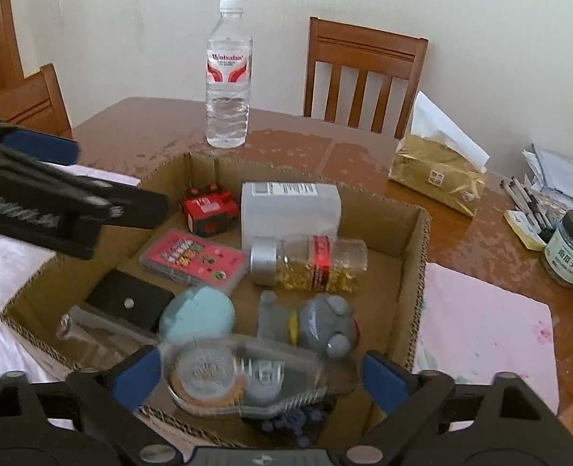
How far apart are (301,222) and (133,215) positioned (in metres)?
0.17

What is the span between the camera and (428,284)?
1.072ft

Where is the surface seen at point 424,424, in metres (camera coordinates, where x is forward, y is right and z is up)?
(0.064, 0.031, -0.041)

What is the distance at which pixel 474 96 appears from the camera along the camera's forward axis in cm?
101.7

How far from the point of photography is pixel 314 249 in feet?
0.88

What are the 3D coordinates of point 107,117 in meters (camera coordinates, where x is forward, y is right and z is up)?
(0.598, -0.345, 0.237)

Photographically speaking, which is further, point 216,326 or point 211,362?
point 216,326

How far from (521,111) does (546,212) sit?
789 millimetres

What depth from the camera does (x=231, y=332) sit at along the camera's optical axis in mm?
256

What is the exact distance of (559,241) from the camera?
341 millimetres

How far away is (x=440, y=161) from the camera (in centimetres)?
42.2

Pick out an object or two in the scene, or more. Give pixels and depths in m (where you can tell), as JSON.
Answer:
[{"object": "cardboard box", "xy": [415, 250]}, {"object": "grey toy", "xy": [323, 323], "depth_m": 0.214}, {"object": "clear correction tape dispenser", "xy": [246, 381]}, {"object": "glass jar", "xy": [312, 264]}, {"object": "light blue oval case", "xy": [197, 313], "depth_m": 0.233}, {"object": "water bottle", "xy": [228, 85]}]

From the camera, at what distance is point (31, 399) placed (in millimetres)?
59

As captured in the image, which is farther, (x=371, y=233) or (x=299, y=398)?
(x=371, y=233)

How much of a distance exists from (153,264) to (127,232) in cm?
4.2

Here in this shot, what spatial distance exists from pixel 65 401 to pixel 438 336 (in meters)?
0.29

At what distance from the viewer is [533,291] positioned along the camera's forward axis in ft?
1.10

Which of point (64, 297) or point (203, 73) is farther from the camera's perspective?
point (203, 73)
